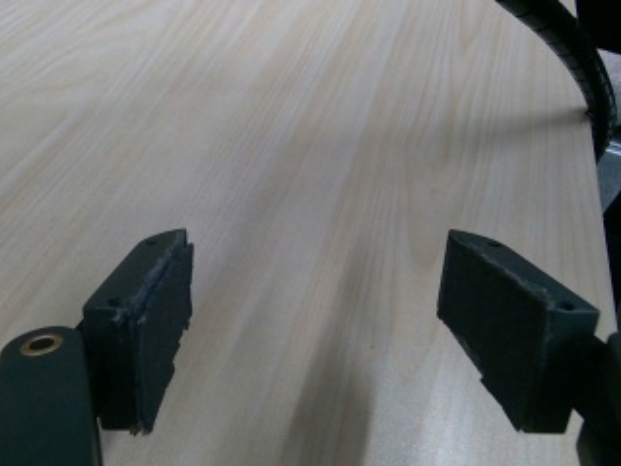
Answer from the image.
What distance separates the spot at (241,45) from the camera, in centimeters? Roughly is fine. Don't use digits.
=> twenty-two centimetres
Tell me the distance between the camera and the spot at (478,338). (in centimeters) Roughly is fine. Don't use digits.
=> nine centimetres
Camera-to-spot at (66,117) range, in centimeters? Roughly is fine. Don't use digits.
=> eighteen centimetres
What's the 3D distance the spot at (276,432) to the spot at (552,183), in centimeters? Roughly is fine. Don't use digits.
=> sixteen centimetres
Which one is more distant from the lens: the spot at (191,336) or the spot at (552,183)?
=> the spot at (552,183)
